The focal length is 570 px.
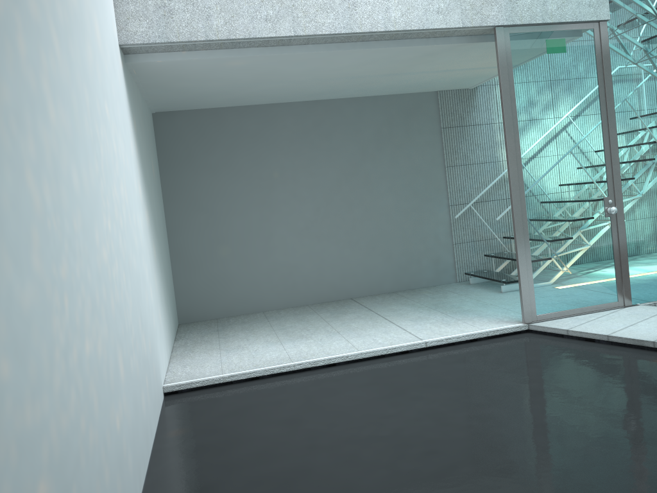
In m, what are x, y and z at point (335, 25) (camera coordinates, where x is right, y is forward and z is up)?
(0.05, 3.60, 1.27)

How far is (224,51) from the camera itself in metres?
3.66

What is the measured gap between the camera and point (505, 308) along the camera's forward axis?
4.50 meters

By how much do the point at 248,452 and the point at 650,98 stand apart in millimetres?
3681

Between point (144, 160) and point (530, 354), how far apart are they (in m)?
2.88

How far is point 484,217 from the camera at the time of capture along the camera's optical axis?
19.7 ft

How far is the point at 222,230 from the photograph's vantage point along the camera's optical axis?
5450 mm

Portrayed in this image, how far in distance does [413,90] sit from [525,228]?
228cm

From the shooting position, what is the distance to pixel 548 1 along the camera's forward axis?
390 cm

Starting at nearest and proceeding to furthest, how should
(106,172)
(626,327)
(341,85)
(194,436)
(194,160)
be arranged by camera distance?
(106,172)
(194,436)
(626,327)
(341,85)
(194,160)

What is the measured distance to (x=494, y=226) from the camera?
19.8 feet

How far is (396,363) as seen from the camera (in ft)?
11.7

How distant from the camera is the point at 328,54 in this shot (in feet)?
12.8

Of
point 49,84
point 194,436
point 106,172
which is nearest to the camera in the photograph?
point 49,84

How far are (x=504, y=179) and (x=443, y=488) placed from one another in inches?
178

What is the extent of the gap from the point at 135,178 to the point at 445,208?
3.49 metres

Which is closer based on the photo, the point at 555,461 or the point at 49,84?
the point at 49,84

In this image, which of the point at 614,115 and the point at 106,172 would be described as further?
the point at 614,115

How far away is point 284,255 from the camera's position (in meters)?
5.58

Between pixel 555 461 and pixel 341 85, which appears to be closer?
pixel 555 461

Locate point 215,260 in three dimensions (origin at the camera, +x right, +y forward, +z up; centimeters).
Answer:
(-108, 544, -32)

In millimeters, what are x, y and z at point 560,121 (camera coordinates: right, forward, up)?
(1621, 3974, 739)

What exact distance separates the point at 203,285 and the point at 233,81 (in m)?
2.02
